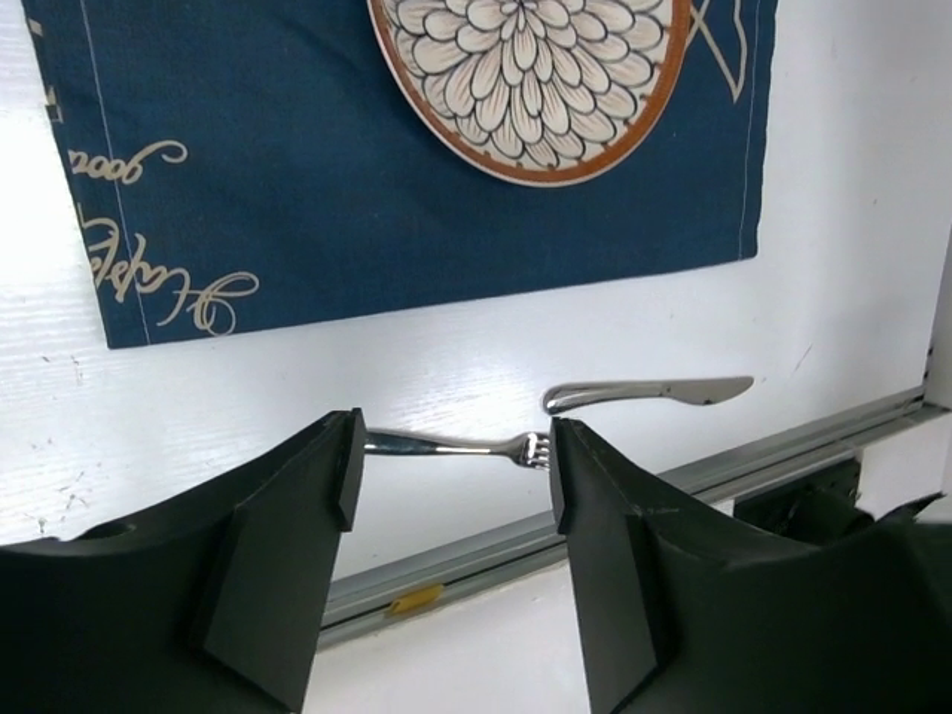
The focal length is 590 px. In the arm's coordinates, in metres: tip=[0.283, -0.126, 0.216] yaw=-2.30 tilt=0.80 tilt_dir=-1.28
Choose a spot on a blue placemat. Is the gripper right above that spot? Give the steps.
Blue placemat: pixel (262, 185)
Where the gripper would land: (295, 320)
Gap right in the picture ≈ -0.013 m
Gap up in the picture ≈ 0.072 m
Picture right, in the arm's axes = (cos(yaw), sin(yaw)) = (cos(-2.30), sin(-2.30)) = (-0.666, -0.746)
Picture up, in the arm's axes = (-sin(yaw), cos(yaw)) = (0.746, -0.666)
Move = gap right × picture right + gap up × picture up = -0.013 × (-0.666, -0.746) + 0.072 × (0.746, -0.666) = (0.062, -0.038) m
New position = tip + move = (0.283, -0.126) + (0.062, -0.038) = (0.345, -0.164) m
Length of the move = √(0.062² + (-0.038)²) = 0.073 m
Lined up (within 0.02 m)? 0.073 ≥ 0.02, so no
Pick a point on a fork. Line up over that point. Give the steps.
Fork: pixel (527, 449)
Where the gripper would land: (295, 320)
Gap right in the picture ≈ 0.158 m
Gap up in the picture ≈ -0.106 m
Picture right, in the arm's axes = (cos(yaw), sin(yaw)) = (cos(-2.30), sin(-2.30)) = (-0.666, -0.746)
Picture up, in the arm's axes = (-sin(yaw), cos(yaw)) = (0.746, -0.666)
Move = gap right × picture right + gap up × picture up = 0.158 × (-0.666, -0.746) + (-0.106) × (0.746, -0.666) = (-0.184, -0.047) m
New position = tip + move = (0.283, -0.126) + (-0.184, -0.047) = (0.099, -0.173) m
Length of the move = √((-0.184)² + (-0.047)²) = 0.190 m
Lined up already (within 0.02 m)? 0.190 ≥ 0.02, so no
